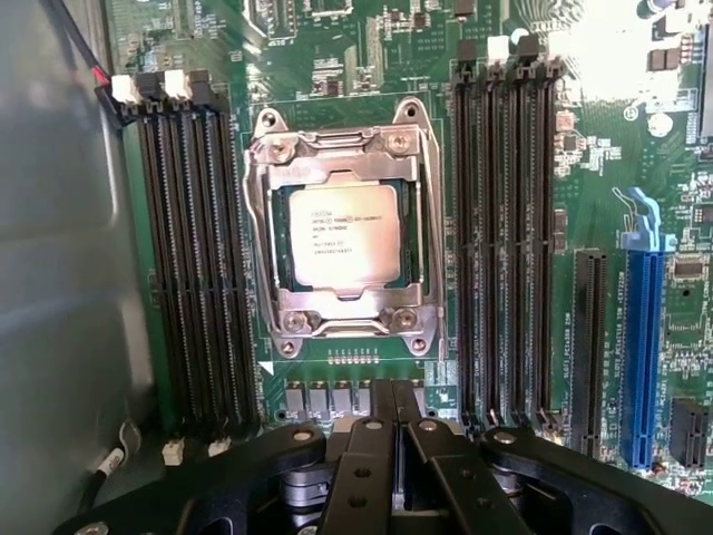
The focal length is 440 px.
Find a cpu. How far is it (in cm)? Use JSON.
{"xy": [342, 237], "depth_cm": 17.2}
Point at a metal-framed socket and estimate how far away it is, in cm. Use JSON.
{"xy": [344, 318], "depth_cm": 18.0}
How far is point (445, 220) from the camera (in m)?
0.17
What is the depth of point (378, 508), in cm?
7.4
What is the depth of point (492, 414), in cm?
18.2
